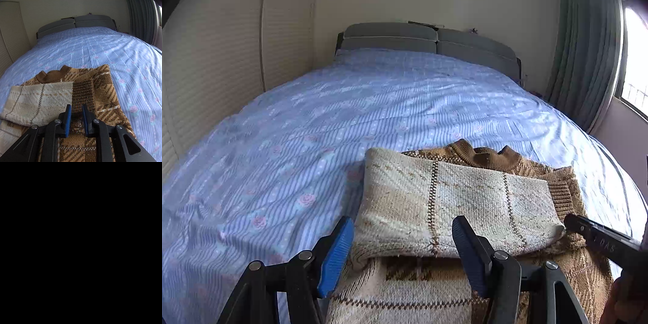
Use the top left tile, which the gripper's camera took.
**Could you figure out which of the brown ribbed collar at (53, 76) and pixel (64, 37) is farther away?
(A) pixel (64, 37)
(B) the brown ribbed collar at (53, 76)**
(A) pixel (64, 37)

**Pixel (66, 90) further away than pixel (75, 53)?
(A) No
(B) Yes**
(A) No

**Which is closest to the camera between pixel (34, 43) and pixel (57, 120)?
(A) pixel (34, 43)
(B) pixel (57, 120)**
(B) pixel (57, 120)

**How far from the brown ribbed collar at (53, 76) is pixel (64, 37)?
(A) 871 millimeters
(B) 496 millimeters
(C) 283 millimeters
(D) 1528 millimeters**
(A) 871 millimeters

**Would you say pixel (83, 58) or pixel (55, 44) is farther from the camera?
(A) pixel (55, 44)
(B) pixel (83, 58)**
(A) pixel (55, 44)

